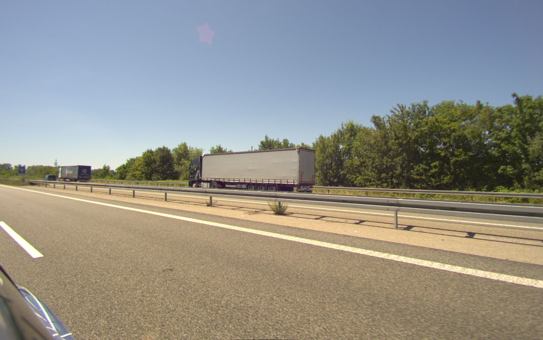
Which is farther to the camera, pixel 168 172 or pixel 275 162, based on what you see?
pixel 168 172

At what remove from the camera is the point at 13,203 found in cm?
1493

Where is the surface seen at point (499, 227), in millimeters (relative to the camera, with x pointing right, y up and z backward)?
(5953, -1447, -7251)

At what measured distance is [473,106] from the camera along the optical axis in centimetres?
2696

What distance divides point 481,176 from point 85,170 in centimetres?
7077

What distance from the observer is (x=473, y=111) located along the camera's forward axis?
25695 millimetres

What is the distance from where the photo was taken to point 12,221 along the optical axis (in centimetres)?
888

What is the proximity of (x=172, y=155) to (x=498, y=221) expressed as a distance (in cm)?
6199

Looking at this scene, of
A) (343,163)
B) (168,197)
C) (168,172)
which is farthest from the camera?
(168,172)

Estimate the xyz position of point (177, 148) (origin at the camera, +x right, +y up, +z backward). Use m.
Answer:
(-20.18, 4.56, -63.38)

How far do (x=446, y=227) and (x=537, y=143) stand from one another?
21.1m

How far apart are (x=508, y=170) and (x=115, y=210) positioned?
27860 mm

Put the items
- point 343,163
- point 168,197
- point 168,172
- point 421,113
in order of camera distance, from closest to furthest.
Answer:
point 168,197 < point 421,113 < point 343,163 < point 168,172

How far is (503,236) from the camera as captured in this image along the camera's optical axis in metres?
6.21

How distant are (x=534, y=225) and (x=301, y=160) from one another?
54.7 feet

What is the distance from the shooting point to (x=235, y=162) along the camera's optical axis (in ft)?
94.4

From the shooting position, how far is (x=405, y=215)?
378 inches

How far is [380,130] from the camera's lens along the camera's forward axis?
101ft

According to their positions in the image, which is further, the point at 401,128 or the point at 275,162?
the point at 401,128

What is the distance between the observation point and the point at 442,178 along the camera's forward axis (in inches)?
979

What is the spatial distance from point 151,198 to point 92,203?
3.05 meters

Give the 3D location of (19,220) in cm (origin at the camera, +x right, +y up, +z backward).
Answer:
(-796, -160, -908)

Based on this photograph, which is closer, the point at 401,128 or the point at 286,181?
the point at 286,181
